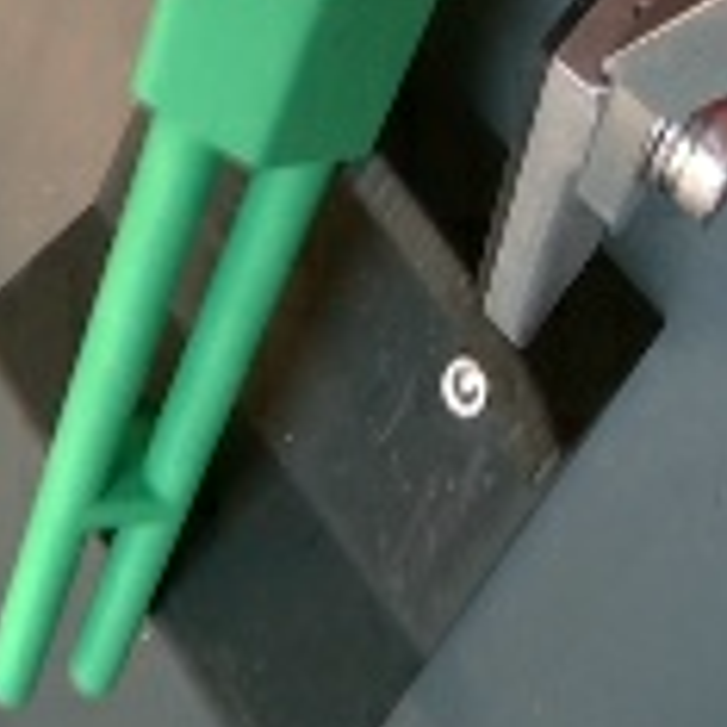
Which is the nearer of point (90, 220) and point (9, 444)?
point (90, 220)

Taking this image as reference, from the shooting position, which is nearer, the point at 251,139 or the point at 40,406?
the point at 251,139

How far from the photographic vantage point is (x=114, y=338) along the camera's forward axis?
0.16m

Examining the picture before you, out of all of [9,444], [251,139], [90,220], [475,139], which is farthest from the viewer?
[9,444]

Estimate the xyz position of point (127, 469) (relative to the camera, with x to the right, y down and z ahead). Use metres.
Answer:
(-0.046, 0.015, 0.188)

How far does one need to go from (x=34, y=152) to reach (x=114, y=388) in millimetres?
123

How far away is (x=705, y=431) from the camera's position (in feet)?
0.66

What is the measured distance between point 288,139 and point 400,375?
8.7 centimetres

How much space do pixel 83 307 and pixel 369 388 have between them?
0.07m

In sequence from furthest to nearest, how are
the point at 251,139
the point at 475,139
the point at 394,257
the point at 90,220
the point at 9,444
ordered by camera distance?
the point at 9,444 > the point at 90,220 > the point at 394,257 > the point at 475,139 > the point at 251,139

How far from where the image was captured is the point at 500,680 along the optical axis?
22.7 cm

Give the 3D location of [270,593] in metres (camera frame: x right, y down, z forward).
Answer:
(-0.022, 0.039, 0.225)

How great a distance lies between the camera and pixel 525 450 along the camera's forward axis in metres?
0.14

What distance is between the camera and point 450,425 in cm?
21.5

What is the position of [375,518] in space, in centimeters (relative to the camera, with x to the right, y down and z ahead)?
(0.2, 2.6, 22.6)

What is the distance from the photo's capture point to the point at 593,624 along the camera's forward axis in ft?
0.71

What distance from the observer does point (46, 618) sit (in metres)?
0.20

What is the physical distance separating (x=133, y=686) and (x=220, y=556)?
0.07 m

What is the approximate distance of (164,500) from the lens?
19.1cm

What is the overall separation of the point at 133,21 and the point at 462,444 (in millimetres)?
117

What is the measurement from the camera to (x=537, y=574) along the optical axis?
0.22 metres

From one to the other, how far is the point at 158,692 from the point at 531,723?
0.10m

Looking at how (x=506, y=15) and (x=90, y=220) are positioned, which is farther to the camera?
(x=90, y=220)
